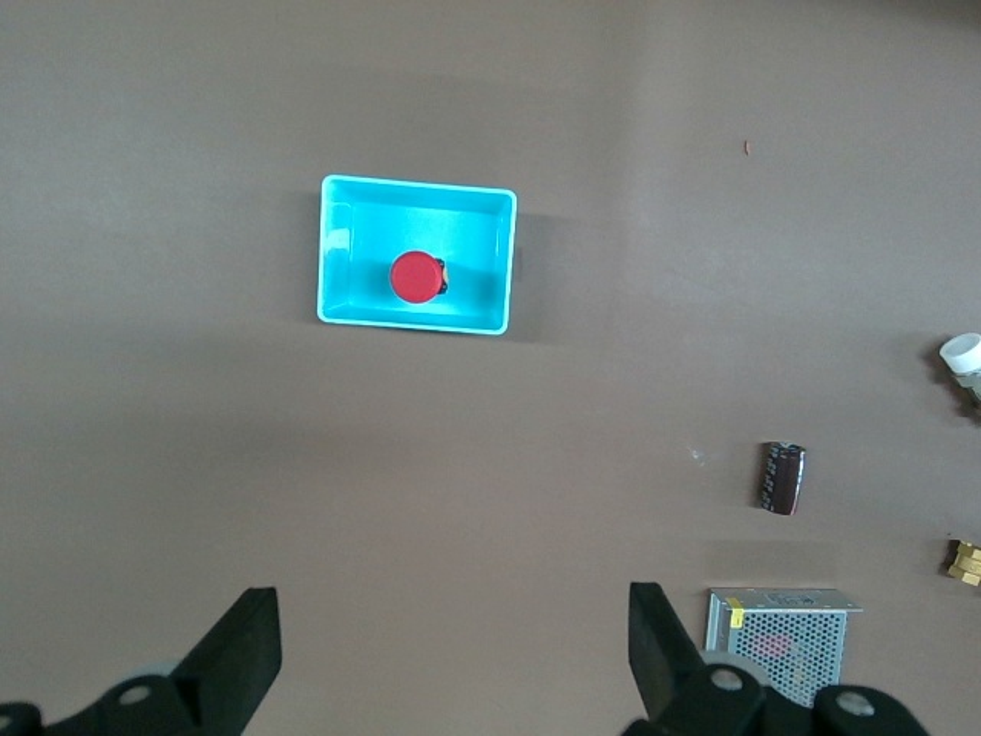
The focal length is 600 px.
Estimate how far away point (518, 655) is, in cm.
56.9
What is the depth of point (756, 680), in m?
0.106
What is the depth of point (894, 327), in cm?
54.0
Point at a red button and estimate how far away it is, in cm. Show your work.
Location: (414, 278)
Edges: (390, 277), (443, 277)
Span in the image = 443 − 390 = 53 px
Physical span ≈ 3.9 cm
Distance from the camera = focal length × physical span ÷ span in the image = 600 × 3.9 ÷ 53 = 44.2 cm
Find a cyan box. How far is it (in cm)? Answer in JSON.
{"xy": [341, 230], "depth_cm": 47.9}
